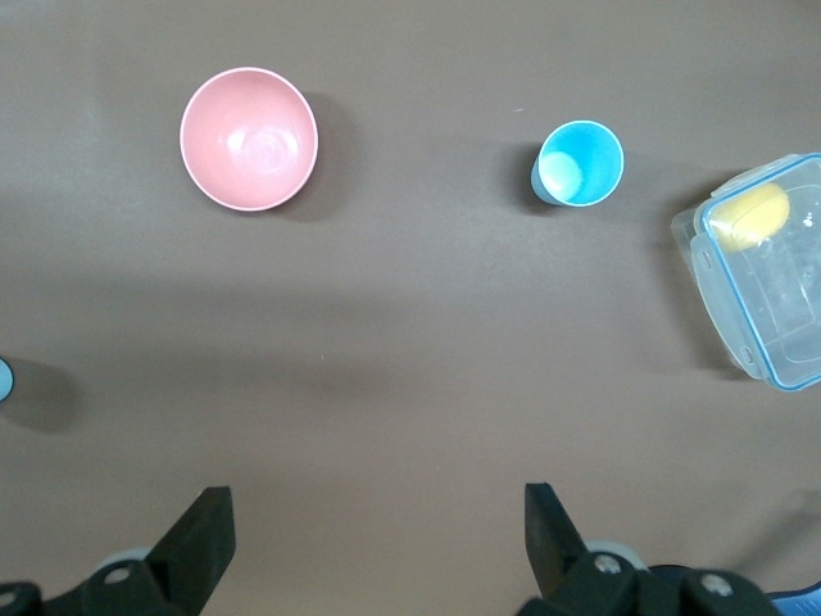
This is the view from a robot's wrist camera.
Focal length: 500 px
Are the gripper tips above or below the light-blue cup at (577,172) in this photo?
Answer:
Below
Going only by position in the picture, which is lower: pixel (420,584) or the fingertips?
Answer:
Pixel (420,584)
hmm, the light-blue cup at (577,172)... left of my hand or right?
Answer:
Right
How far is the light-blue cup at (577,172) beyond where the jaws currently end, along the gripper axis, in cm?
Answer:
37.0 cm
